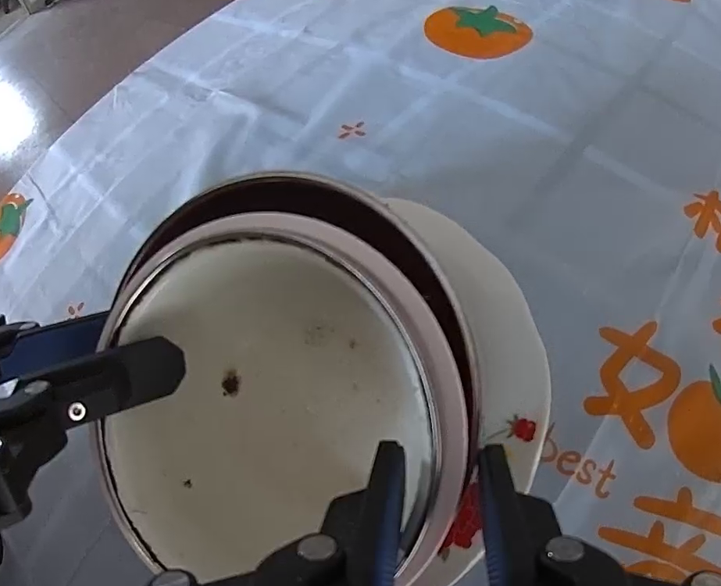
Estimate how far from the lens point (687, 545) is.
15.3 cm
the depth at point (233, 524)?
14.0 cm
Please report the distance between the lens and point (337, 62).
34.5 cm
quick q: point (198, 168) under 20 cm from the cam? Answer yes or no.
no
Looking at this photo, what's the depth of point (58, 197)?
33.7 cm
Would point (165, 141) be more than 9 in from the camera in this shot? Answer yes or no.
yes
